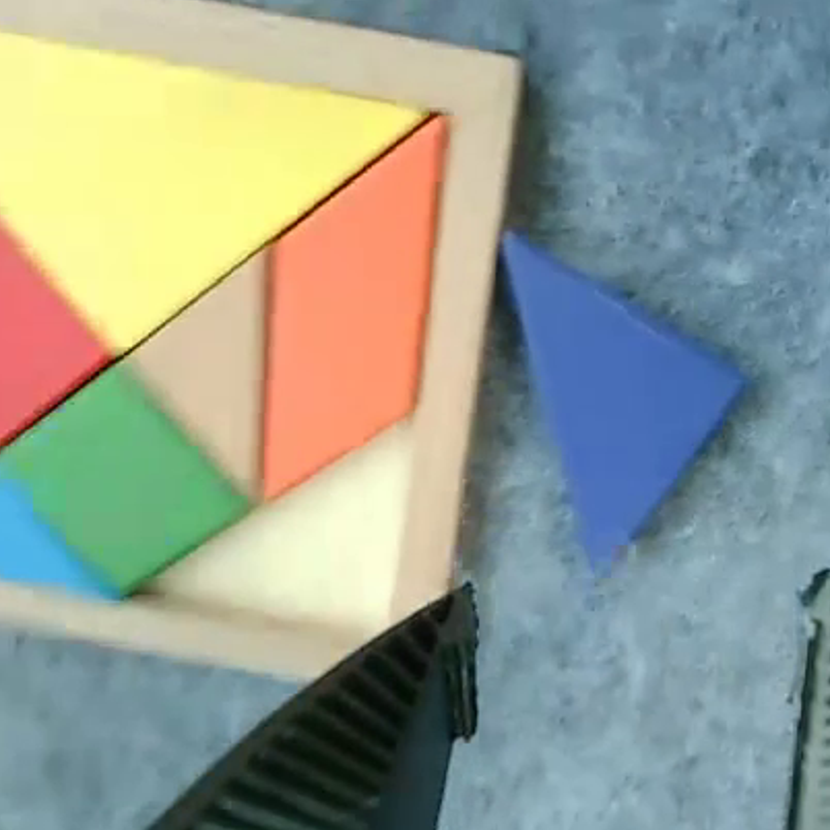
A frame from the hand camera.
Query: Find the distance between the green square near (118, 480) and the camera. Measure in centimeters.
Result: 17.1 centimeters.
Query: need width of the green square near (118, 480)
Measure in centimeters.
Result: 3.3 centimeters.
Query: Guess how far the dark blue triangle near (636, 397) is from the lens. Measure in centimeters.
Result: 15.5 centimeters.
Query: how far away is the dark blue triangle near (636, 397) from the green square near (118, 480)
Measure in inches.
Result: 3.7 inches.
